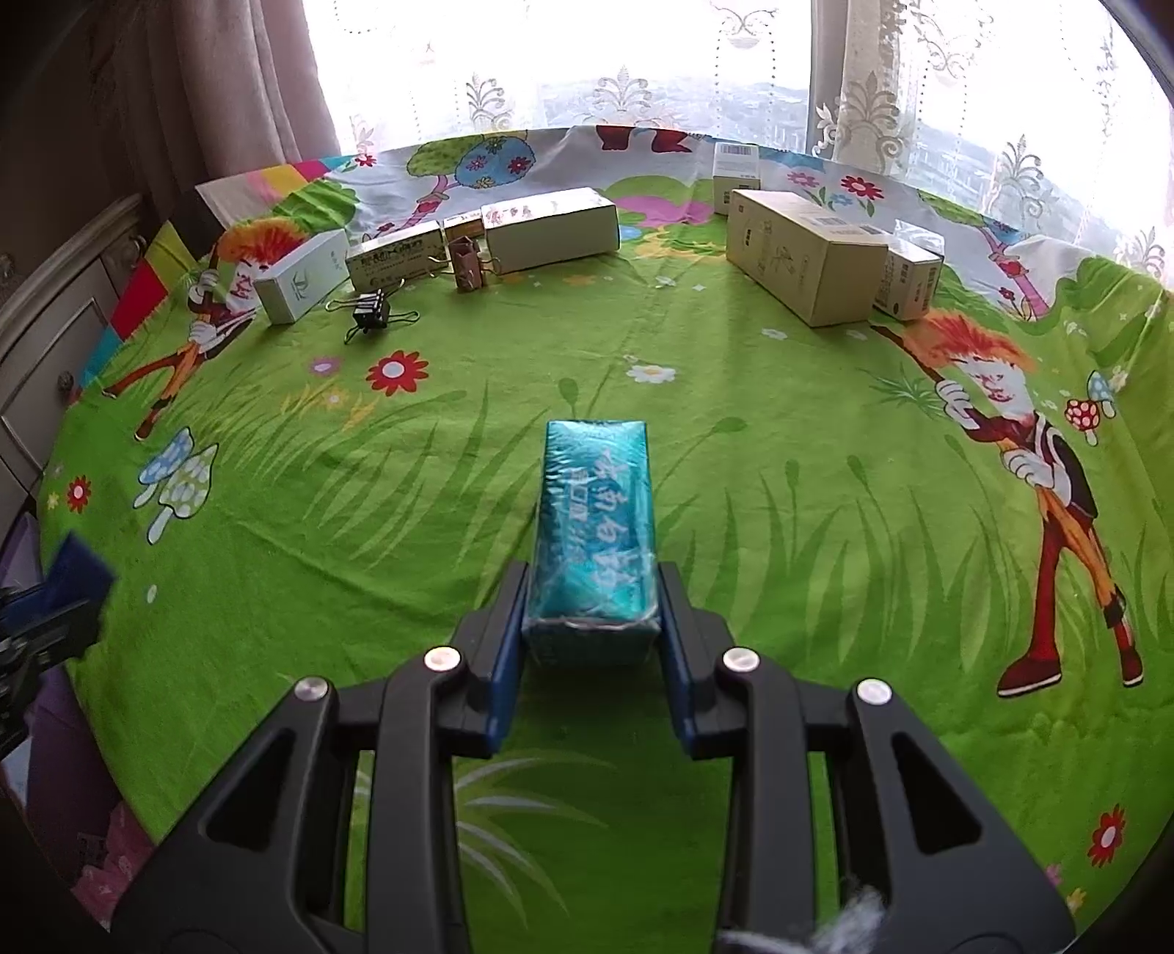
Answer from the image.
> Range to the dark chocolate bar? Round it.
I don't see the dark chocolate bar anywhere in the frame.
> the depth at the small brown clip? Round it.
26 cm or so.
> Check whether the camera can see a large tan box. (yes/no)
yes
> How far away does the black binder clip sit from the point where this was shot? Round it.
Estimated at 23 cm.
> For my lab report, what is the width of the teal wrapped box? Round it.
Probably around 3 cm.
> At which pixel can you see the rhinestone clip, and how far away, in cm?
This image doesn't seem to have a rhinestone clip in it.
